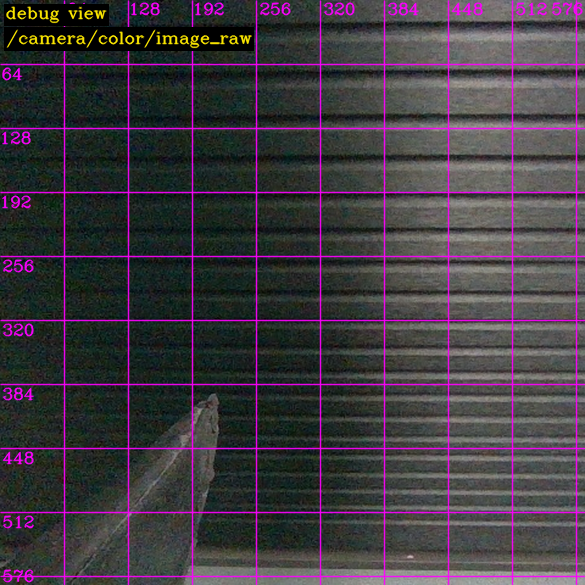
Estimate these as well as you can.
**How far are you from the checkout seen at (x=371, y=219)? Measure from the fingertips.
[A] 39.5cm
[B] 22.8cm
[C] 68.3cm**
[B] 22.8cm

